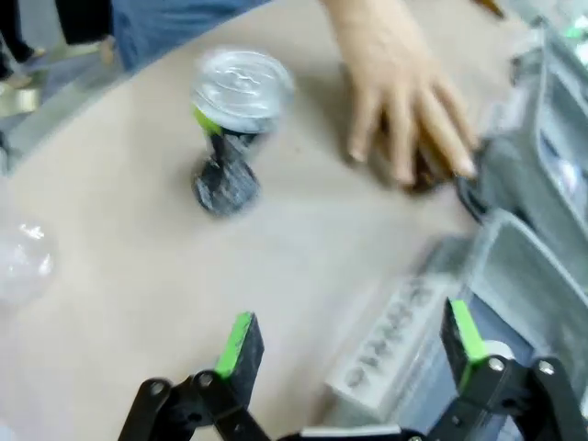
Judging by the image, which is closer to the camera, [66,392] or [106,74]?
[66,392]

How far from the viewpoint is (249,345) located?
0.123 metres

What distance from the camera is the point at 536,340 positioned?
293 millimetres

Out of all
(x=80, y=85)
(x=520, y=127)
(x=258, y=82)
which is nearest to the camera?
(x=258, y=82)

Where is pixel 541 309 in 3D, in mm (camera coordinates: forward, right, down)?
(283, 267, 90)

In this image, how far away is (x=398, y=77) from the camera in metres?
0.261

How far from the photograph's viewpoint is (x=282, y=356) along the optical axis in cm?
24.8

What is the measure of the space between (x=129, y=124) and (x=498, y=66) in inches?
23.12

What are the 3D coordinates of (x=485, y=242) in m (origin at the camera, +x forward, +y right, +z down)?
(0.230, 0.148, 0.013)

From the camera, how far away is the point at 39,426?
0.177 m

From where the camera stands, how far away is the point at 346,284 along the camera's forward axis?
27.9cm

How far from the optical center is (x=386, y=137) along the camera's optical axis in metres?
0.342

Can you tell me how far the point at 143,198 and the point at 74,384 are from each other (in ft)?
0.546

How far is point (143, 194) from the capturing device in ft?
0.865

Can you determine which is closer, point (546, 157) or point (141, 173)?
point (141, 173)

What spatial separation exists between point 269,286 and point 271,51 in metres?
0.264

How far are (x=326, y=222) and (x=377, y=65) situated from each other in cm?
14.6
